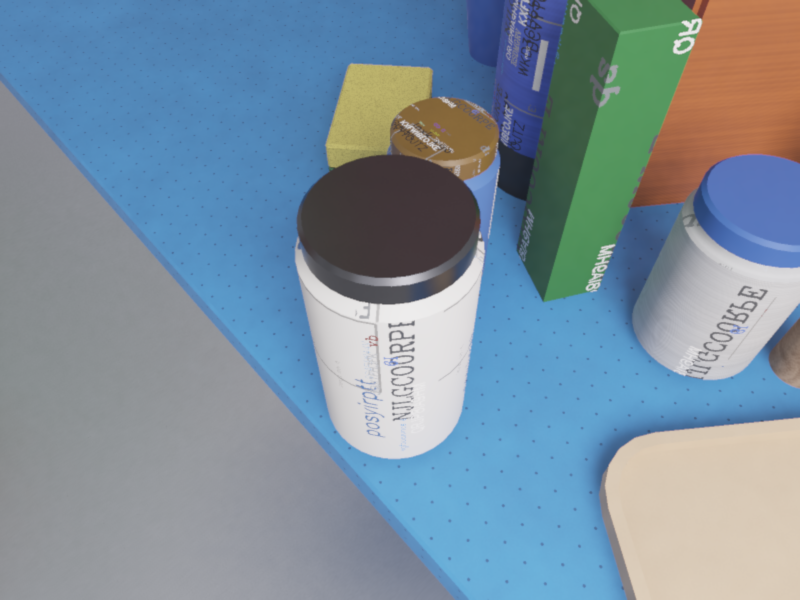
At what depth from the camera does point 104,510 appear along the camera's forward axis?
124.5 centimetres

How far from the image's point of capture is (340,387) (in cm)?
28.6

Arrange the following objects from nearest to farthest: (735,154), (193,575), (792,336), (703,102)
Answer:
(792,336) → (703,102) → (735,154) → (193,575)

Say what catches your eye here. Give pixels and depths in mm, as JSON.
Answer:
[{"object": "box", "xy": [599, 134], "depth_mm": 295}]

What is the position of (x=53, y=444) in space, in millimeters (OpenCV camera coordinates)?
(-746, 311, 1333)

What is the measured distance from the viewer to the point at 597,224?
13.76 inches

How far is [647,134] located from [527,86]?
0.356ft

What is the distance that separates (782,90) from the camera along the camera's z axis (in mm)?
384

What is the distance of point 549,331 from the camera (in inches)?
15.19

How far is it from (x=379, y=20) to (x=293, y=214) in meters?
0.28

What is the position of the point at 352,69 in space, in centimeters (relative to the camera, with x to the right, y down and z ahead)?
(-4.0, -19.2, 51.5)

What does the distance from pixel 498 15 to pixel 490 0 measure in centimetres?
1.4

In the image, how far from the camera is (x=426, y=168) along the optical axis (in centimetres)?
25.3

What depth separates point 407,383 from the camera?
0.879 ft

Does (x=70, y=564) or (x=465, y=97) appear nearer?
(x=465, y=97)

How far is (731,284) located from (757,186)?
0.05 meters

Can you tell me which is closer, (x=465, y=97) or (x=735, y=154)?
(x=735, y=154)

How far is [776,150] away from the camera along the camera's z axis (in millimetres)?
424
